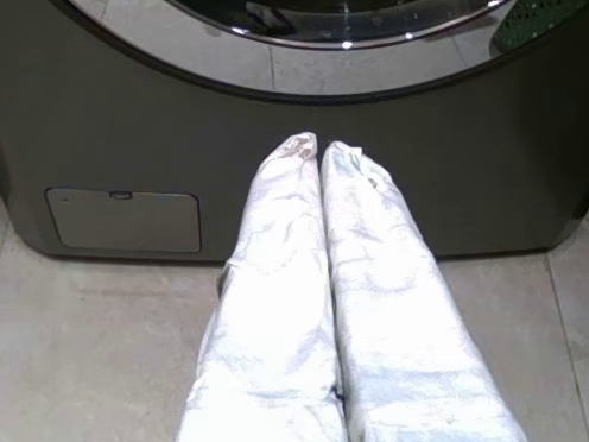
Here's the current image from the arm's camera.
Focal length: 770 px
is point (529, 177) closer than 100 cm to the camera
Answer yes or no.
Answer:
yes
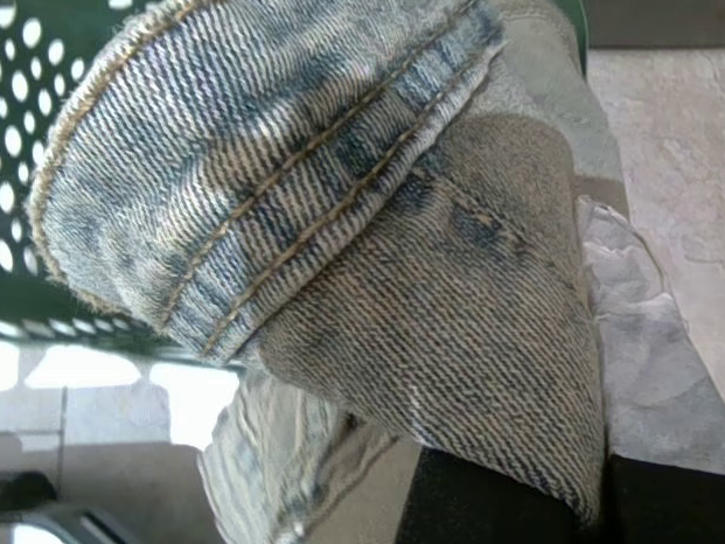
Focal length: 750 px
is point (174, 460) closer than 100 cm to the camera
Answer yes or no.
Answer:
yes
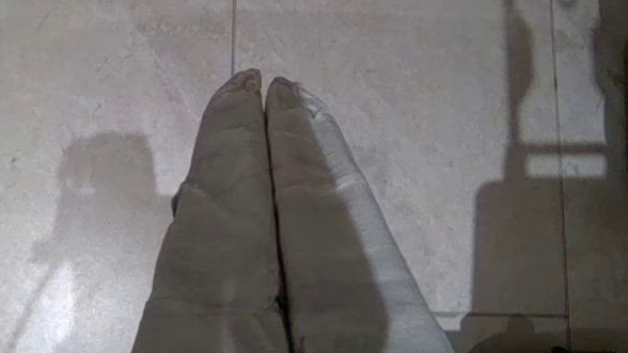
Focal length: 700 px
is point (156, 145) closer than 60 cm to the camera
Answer yes or no.
Answer:
no
